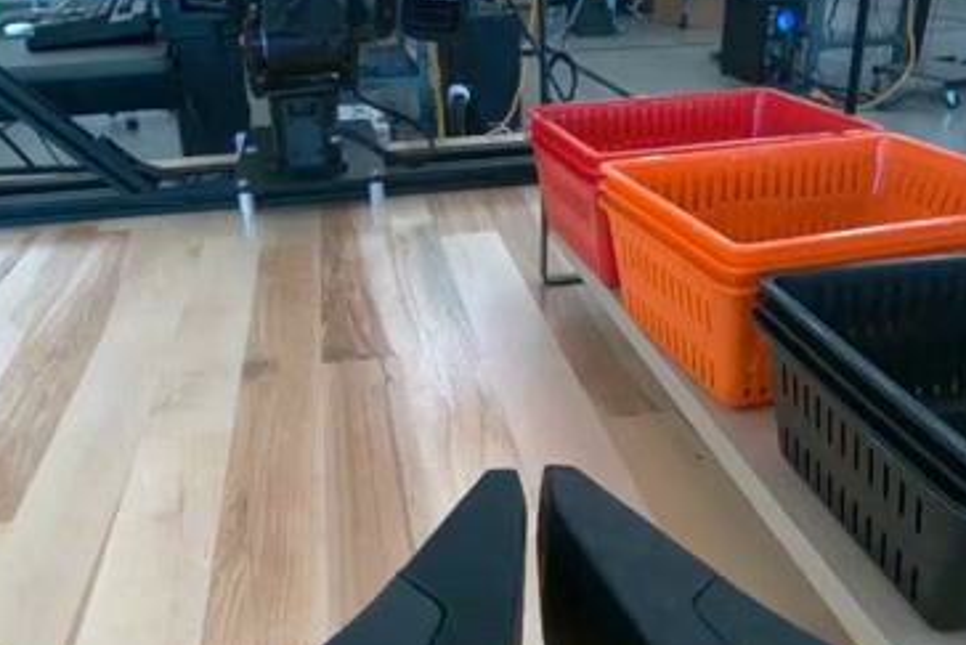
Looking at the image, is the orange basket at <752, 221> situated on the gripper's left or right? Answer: right
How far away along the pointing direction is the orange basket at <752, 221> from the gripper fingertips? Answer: 333 mm
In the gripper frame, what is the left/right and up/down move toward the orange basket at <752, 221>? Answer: 143 mm to the right, 32 mm down
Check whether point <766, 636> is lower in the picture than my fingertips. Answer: yes
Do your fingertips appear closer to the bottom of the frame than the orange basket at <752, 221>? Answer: yes
